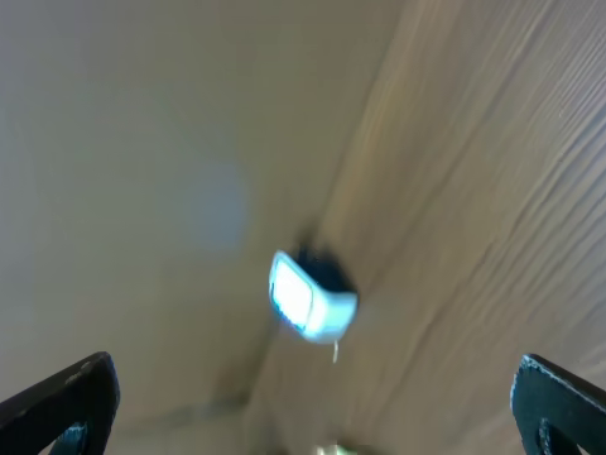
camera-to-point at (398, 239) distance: 50.5 cm
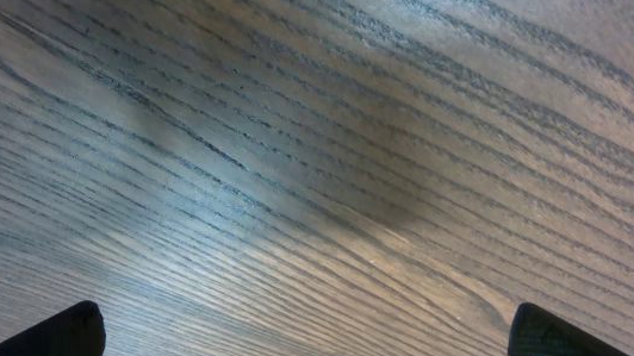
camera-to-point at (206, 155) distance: 11.7 cm
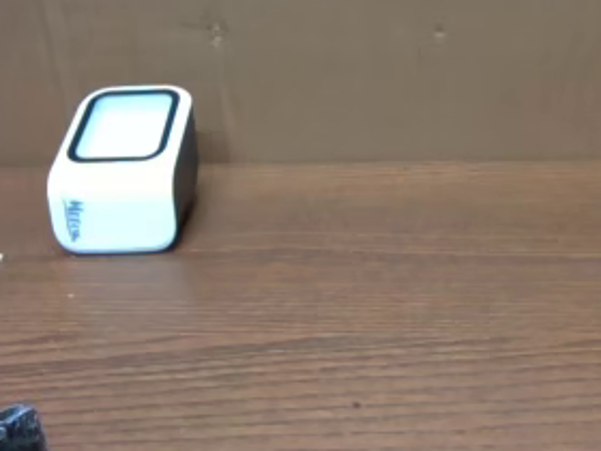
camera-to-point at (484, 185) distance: 57.1 cm
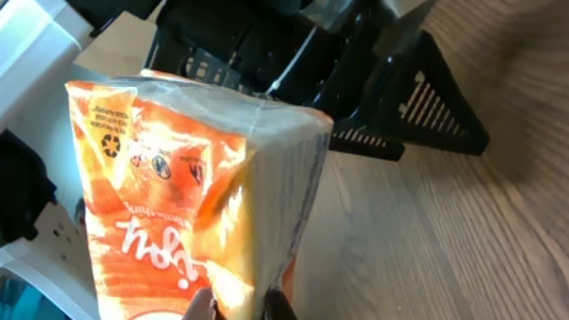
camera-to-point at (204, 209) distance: 9.0 cm
